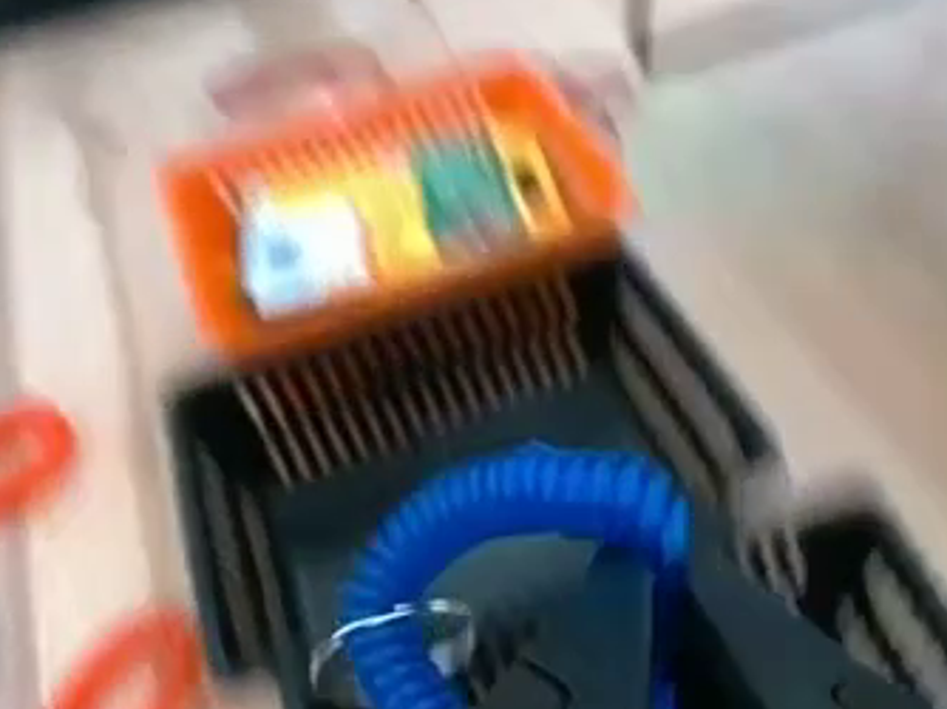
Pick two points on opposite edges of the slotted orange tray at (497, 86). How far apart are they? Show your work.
True size ≈ 15.3 cm
Opposite edges: (183, 266), (598, 141)
Size in the image = √((598 − 183)² + (266 − 141)²) = 433 px
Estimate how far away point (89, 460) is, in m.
0.34
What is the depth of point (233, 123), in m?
0.48
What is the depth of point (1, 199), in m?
0.45
